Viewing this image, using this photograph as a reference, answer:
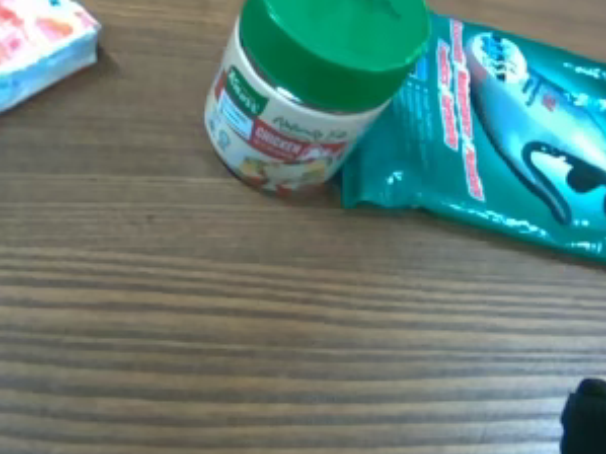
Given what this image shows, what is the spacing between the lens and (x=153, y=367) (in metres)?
0.231

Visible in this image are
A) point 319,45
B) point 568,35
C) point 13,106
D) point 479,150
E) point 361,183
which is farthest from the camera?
point 568,35

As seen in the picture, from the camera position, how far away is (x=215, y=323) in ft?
0.811

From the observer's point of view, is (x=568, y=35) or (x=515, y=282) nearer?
(x=515, y=282)

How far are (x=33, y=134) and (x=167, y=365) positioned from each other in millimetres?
108

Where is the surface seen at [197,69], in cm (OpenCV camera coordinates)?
(-5.0, -7.4, 30.1)

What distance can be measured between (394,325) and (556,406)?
0.243 feet

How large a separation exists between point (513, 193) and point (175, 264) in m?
0.161

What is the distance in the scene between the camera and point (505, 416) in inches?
10.76

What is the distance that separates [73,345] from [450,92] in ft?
0.711

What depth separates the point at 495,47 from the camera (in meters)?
0.364

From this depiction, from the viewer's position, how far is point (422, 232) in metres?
0.302

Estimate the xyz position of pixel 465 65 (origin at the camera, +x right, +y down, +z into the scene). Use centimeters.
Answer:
(8.3, -8.4, 34.7)

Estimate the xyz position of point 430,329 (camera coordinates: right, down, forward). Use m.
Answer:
(0.051, 0.041, 0.279)

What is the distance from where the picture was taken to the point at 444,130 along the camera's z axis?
0.318 metres

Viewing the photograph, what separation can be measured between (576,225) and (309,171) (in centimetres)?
13.6

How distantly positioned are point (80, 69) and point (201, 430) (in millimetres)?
160

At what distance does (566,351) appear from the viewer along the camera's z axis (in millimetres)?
299

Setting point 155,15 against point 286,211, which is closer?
point 286,211

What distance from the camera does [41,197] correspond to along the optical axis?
0.804 feet

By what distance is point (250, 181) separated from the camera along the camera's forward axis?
10.91 inches

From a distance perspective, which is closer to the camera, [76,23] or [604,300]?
[76,23]

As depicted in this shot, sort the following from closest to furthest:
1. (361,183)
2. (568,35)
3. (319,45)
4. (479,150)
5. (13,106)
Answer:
(319,45)
(13,106)
(361,183)
(479,150)
(568,35)
